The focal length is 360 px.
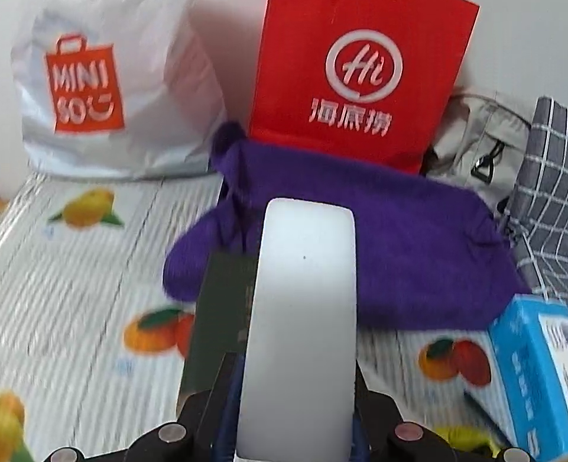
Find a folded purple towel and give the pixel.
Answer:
[407,245]

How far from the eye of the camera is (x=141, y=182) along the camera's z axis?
0.389m

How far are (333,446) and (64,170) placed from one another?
0.415m

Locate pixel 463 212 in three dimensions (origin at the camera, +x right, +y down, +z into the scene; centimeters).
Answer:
(23.3, -2.9, 43.3)

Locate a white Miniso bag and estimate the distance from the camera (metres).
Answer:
[106,38], 0.254 metres

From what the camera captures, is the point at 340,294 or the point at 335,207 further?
the point at 335,207

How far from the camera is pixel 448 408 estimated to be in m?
0.254

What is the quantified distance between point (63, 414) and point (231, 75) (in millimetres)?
454

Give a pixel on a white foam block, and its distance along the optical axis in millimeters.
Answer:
(304, 328), 96 millimeters

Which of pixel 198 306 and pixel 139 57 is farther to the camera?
pixel 139 57

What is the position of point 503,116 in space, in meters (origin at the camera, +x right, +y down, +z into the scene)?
(0.286, -0.160, 0.401)

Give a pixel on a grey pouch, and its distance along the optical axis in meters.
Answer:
(478, 145), 0.438 meters

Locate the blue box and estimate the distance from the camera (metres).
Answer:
(546, 375), 0.225 metres

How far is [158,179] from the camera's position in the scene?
15.64 inches

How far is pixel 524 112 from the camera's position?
0.391m

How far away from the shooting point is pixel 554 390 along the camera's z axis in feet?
0.702

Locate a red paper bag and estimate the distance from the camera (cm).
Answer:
[354, 62], 36.2 cm

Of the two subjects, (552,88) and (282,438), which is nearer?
(282,438)

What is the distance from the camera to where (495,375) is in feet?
0.933

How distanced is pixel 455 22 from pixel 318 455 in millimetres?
421

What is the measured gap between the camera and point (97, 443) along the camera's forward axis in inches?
7.44

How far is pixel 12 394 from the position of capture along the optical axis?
193mm

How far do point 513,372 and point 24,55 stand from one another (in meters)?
0.571
